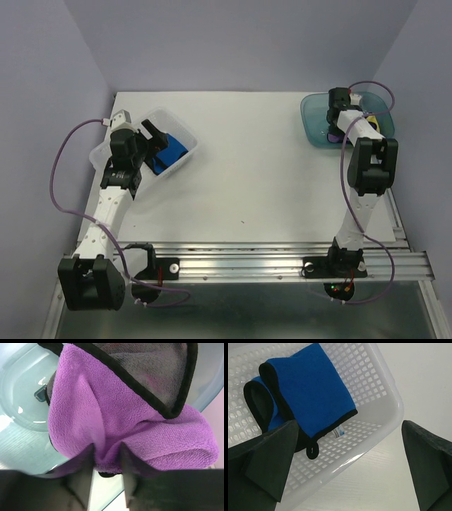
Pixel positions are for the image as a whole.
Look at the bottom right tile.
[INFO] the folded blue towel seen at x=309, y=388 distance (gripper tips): 7in
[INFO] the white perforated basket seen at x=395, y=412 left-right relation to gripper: right
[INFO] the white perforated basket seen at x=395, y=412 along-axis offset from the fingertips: 4in
